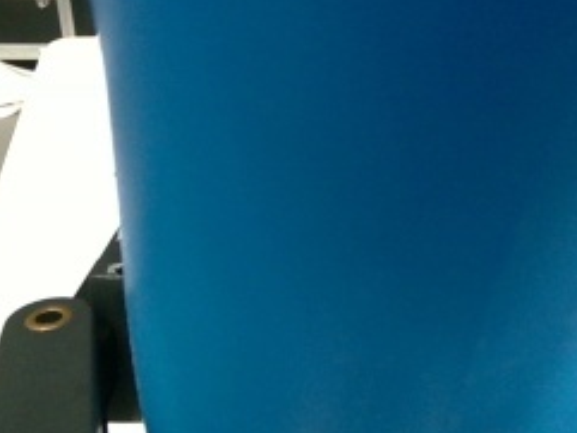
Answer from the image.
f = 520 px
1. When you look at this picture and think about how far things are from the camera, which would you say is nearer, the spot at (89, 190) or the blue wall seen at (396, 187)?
Depth-wise, of the spot at (89, 190) and the blue wall seen at (396, 187), the nearer is the blue wall seen at (396, 187).
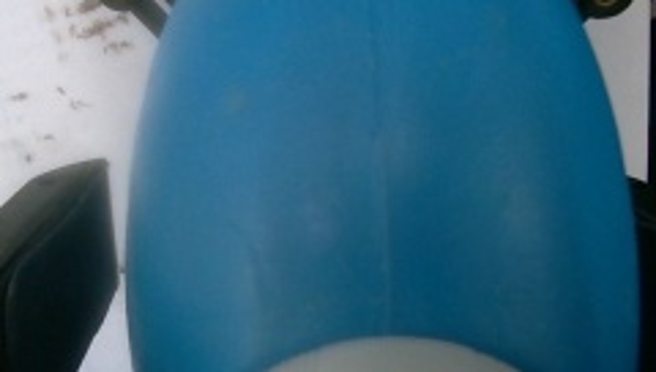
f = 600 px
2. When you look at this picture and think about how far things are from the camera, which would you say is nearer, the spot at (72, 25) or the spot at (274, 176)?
Depth-wise, of the spot at (72, 25) and the spot at (274, 176), the nearer is the spot at (274, 176).
